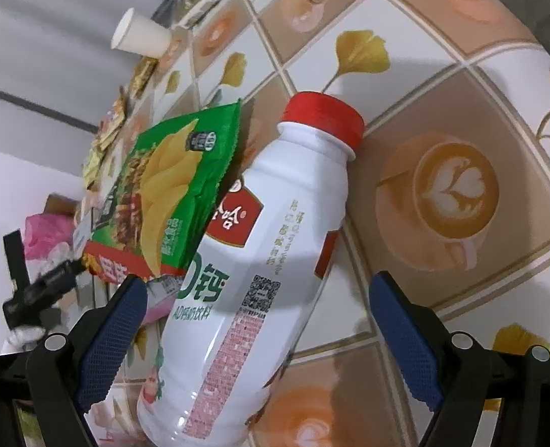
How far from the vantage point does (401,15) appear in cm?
14.2

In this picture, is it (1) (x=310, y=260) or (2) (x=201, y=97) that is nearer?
(1) (x=310, y=260)

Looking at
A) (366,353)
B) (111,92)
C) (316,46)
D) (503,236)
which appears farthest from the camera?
(111,92)

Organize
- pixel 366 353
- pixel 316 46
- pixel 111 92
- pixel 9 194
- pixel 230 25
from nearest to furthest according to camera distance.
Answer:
pixel 366 353 < pixel 316 46 < pixel 230 25 < pixel 9 194 < pixel 111 92

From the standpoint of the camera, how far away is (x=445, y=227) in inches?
4.66

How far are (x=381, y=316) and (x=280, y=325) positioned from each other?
1.86 inches

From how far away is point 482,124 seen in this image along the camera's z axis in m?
0.11

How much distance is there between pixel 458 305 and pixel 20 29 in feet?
4.46

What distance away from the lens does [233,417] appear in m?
0.13

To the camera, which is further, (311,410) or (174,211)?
(174,211)

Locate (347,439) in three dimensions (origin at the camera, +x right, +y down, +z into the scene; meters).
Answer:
(0.036, 0.106, 0.125)

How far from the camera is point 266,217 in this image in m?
0.13

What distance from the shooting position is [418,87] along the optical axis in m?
0.14

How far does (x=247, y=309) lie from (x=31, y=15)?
1256 mm

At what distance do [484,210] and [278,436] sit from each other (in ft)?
0.51

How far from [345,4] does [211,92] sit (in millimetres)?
142

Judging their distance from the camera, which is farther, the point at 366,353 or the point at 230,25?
the point at 230,25

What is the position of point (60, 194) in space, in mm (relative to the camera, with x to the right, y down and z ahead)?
(-870, -104, 1061)

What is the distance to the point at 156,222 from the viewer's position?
20.1 cm

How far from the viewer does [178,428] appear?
0.12 metres

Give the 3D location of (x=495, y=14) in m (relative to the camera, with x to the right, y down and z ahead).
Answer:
(0.115, -0.102, 0.102)

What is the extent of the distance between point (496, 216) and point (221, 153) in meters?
0.16

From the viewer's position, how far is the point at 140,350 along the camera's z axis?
9.92 inches
